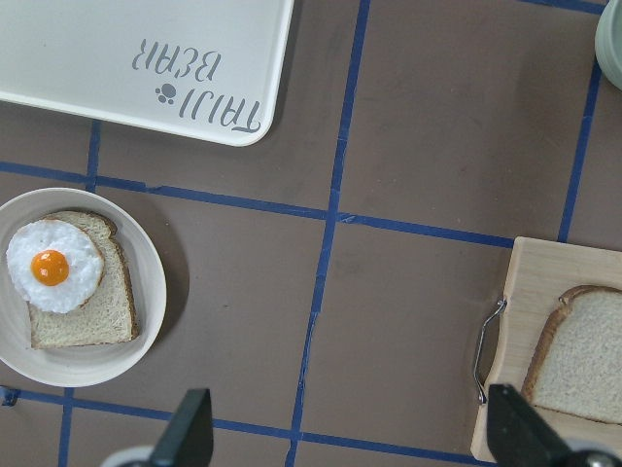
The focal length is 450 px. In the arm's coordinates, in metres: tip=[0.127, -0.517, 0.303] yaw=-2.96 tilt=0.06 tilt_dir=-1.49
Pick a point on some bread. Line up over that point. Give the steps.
Bread: pixel (573, 378)
Going straight down, the gripper lands at: (324, 274)
Error right in the image ≈ 0.247 m
Error up in the image ≈ -0.108 m
Image right, in the arm's axes = (cos(yaw), sin(yaw)) = (cos(-2.96), sin(-2.96)) = (-0.984, -0.181)
Image up, in the arm's axes = (-sin(yaw), cos(yaw)) = (0.181, -0.984)
Move = error right * image right + error up * image up = 0.247 * (-0.984, -0.181) + (-0.108) * (0.181, -0.984) = (-0.263, 0.062) m
Target = tip + move = (0.127, -0.517) + (-0.263, 0.062) = (-0.136, -0.455) m
Length of the move = sqrt((-0.263)^2 + 0.062^2) = 0.270 m
Already lined up (within 0.02 m)? 0.270 >= 0.02, so no
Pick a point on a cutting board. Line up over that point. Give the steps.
Cutting board: pixel (545, 268)
Going straight down, the gripper lands at: (324, 274)
Error right in the image ≈ 0.220 m
Error up in the image ≈ 0.003 m
Image right, in the arm's axes = (cos(yaw), sin(yaw)) = (cos(-2.96), sin(-2.96)) = (-0.984, -0.181)
Image up, in the arm's axes = (-sin(yaw), cos(yaw)) = (0.181, -0.984)
Move = error right * image right + error up * image up = 0.220 * (-0.984, -0.181) + 0.003 * (0.181, -0.984) = (-0.216, -0.043) m
Target = tip + move = (0.127, -0.517) + (-0.216, -0.043) = (-0.089, -0.560) m
Length of the move = sqrt((-0.216)^2 + (-0.043)^2) = 0.220 m
Already lined up (within 0.02 m)? 0.220 >= 0.02, so no
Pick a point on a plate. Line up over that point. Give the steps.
Plate: pixel (72, 367)
Going straight down, the gripper lands at: (324, 274)
Error right in the image ≈ -0.261 m
Error up in the image ≈ -0.086 m
Image right, in the arm's axes = (cos(yaw), sin(yaw)) = (cos(-2.96), sin(-2.96)) = (-0.984, -0.181)
Image up, in the arm's axes = (-sin(yaw), cos(yaw)) = (0.181, -0.984)
Move = error right * image right + error up * image up = -0.261 * (-0.984, -0.181) + (-0.086) * (0.181, -0.984) = (0.241, 0.132) m
Target = tip + move = (0.127, -0.517) + (0.241, 0.132) = (0.368, -0.385) m
Length of the move = sqrt(0.241^2 + 0.132^2) = 0.275 m
Already lined up (within 0.02 m)? 0.275 >= 0.02, so no
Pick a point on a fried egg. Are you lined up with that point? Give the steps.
Fried egg: pixel (54, 263)
Going straight down, the gripper lands at: (324, 274)
Error right in the image ≈ -0.259 m
Error up in the image ≈ 0.023 m
Image right, in the arm's axes = (cos(yaw), sin(yaw)) = (cos(-2.96), sin(-2.96)) = (-0.984, -0.181)
Image up, in the arm's axes = (-sin(yaw), cos(yaw)) = (0.181, -0.984)
Move = error right * image right + error up * image up = -0.259 * (-0.984, -0.181) + 0.023 * (0.181, -0.984) = (0.259, 0.024) m
Target = tip + move = (0.127, -0.517) + (0.259, 0.024) = (0.386, -0.493) m
Length of the move = sqrt(0.259^2 + 0.024^2) = 0.260 m
Lined up (within 0.02 m)? 0.260 >= 0.02, so no
